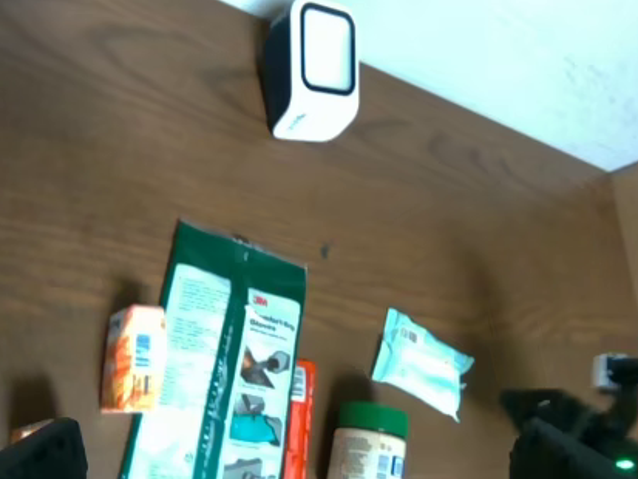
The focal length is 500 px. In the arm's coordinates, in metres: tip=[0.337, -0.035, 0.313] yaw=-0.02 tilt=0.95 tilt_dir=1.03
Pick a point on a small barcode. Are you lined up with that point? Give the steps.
Small barcode: at (141, 337)
Going straight down, the gripper lands at: (28, 437)
Offset right in the image ≈ 0.056 m
Offset up in the image ≈ 0.068 m
Image right, in the arm's axes = (cos(yaw), sin(yaw)) = (cos(-0.02), sin(-0.02)) = (1.000, -0.020)
Image up, in the arm's axes = (-sin(yaw), cos(yaw)) = (0.020, 1.000)
Move = offset right * image right + offset up * image up = 0.056 * (1.000, -0.020) + 0.068 * (0.020, 1.000) = (0.057, 0.067) m
New position = tip + move = (0.337, -0.035) + (0.057, 0.067) = (0.394, 0.032) m
Distance to move = sqrt(0.057^2 + 0.067^2) = 0.088 m
Lined up (within 0.02 m)? 0.088 >= 0.02, so no
